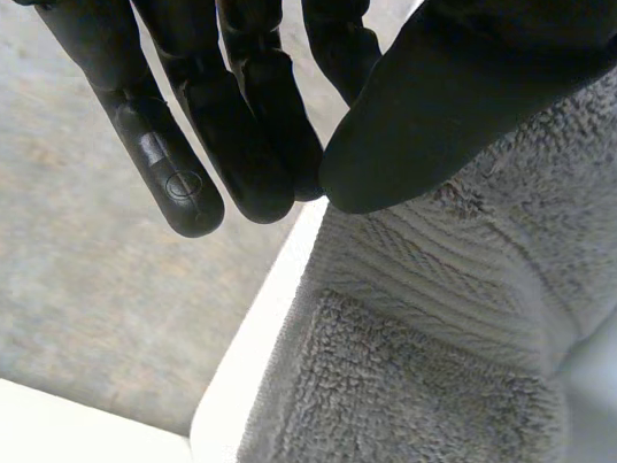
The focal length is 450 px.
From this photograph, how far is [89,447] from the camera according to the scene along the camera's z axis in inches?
24.38

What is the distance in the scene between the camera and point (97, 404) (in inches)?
28.80

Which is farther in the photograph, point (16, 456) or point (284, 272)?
point (284, 272)

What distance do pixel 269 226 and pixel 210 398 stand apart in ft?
1.018

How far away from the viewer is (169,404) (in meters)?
0.778

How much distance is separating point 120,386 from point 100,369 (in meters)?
0.044

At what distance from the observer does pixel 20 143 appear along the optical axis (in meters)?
0.651

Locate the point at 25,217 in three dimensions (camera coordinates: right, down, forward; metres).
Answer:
(-0.416, -0.021, 0.665)

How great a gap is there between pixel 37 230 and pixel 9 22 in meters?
0.295

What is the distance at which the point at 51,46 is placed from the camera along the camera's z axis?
65.1cm

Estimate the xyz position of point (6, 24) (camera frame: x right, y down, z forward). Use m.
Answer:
(-0.422, -0.289, 0.628)

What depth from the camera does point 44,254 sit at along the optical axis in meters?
0.679

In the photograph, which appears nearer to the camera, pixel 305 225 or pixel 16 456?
pixel 16 456

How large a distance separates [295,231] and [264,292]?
4.77 inches

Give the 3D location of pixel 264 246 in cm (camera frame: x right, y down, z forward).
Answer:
(-7.8, 2.6, 81.1)

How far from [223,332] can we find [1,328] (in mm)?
333

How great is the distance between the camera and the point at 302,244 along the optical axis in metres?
0.773

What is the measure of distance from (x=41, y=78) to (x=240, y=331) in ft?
1.641

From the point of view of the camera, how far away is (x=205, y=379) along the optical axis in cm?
79.7

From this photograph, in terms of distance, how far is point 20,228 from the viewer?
66.4 centimetres
